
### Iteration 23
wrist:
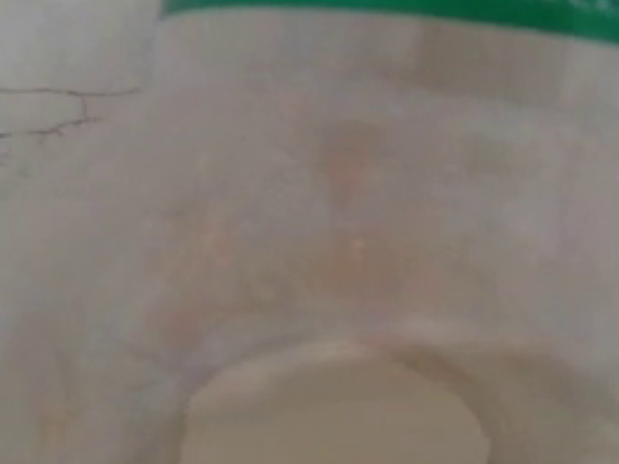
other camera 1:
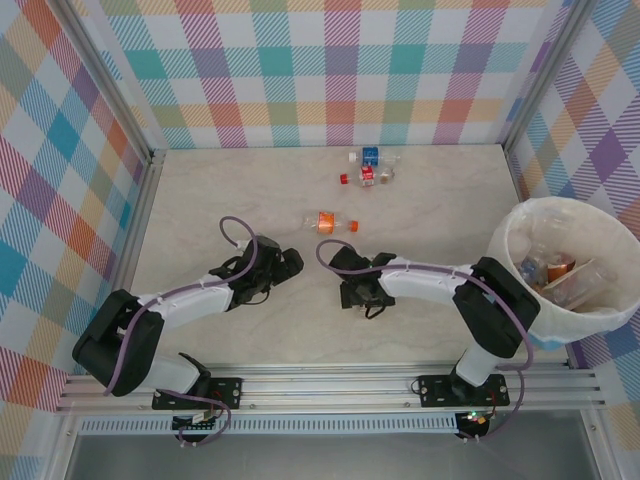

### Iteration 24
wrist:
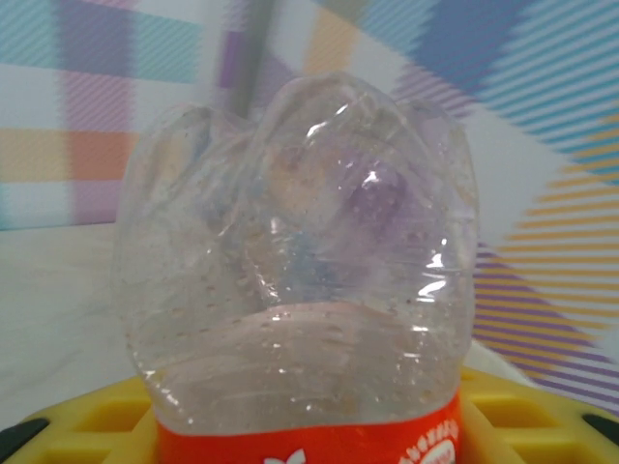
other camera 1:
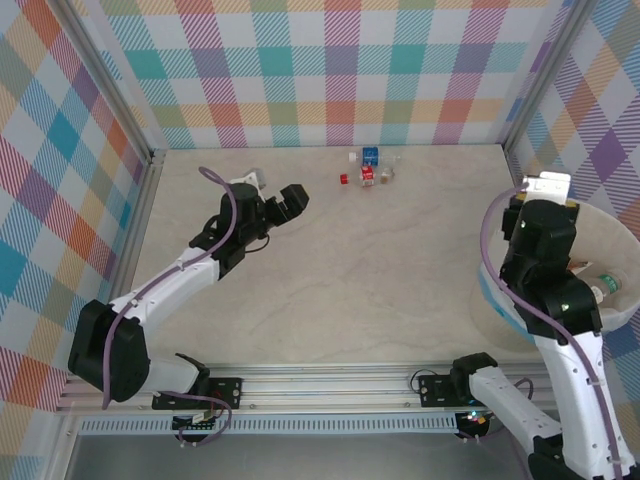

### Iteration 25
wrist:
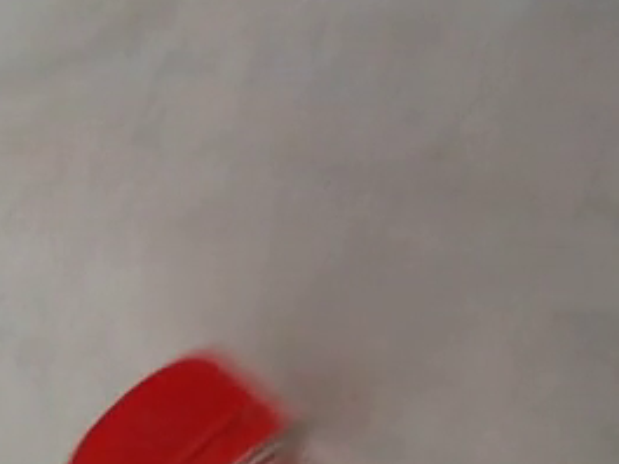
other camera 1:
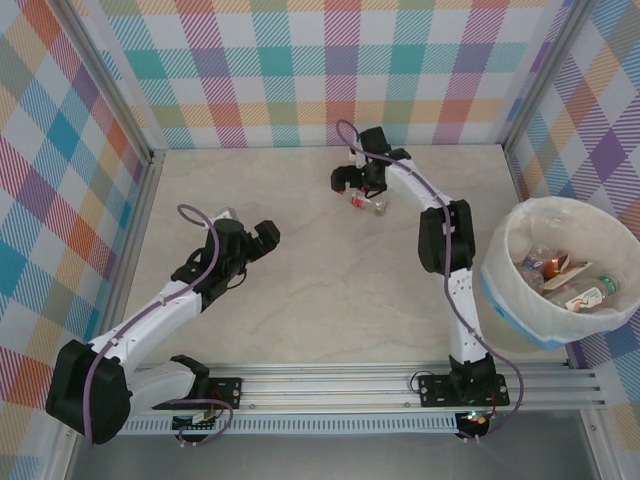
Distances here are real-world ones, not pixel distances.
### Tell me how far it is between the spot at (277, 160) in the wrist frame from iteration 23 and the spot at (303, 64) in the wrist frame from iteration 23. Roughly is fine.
I get 1 centimeter.

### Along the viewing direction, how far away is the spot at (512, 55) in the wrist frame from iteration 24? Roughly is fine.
Estimated at 28 centimeters.

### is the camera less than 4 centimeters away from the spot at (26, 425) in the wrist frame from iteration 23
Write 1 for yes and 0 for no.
0

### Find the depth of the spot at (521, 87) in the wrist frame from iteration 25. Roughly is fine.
Looks like 15 centimeters.

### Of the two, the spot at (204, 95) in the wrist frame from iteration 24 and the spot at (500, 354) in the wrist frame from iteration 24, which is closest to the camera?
I'd say the spot at (500, 354) in the wrist frame from iteration 24.

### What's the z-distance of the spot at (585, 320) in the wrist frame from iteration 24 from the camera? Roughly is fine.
It's about 26 centimeters away.

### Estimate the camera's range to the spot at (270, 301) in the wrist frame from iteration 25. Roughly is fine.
15 centimeters.

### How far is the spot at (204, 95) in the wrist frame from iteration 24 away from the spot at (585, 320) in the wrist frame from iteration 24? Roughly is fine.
Straight line: 57 centimeters.

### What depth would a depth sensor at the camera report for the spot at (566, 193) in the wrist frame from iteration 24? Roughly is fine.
Roughly 26 centimeters from the viewpoint.

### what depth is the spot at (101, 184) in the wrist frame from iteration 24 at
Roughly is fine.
Roughly 63 centimeters.

